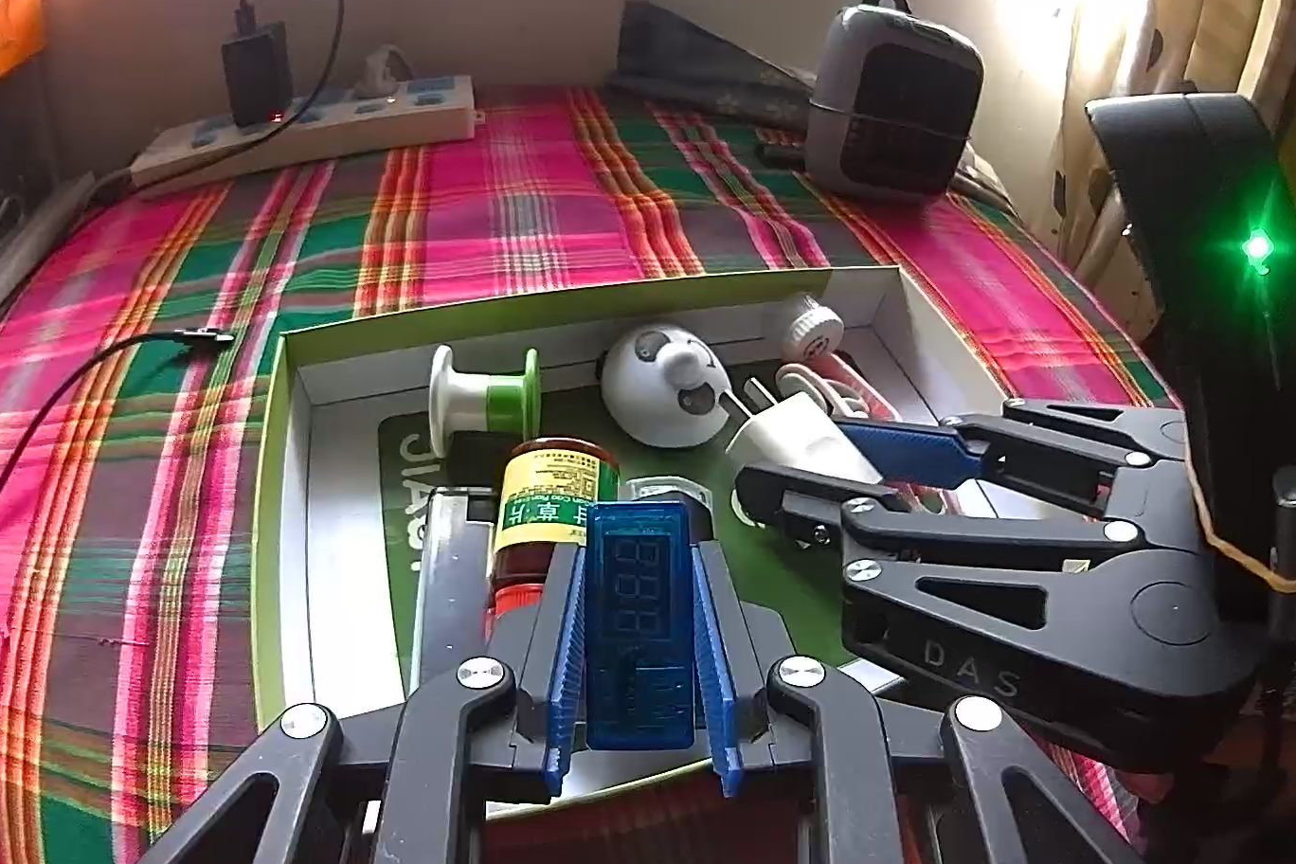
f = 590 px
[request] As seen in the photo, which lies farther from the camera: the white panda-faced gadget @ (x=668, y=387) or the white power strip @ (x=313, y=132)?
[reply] The white power strip.
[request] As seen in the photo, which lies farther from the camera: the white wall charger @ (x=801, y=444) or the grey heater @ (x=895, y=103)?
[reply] The grey heater.
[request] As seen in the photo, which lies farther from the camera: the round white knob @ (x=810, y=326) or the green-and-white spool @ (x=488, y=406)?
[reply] The round white knob.
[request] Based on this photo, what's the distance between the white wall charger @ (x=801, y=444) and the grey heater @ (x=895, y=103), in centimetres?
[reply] 26.4 centimetres.
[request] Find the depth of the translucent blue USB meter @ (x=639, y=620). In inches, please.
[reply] 4.4 inches.
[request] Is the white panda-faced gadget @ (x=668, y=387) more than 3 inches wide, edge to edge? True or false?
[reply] False.
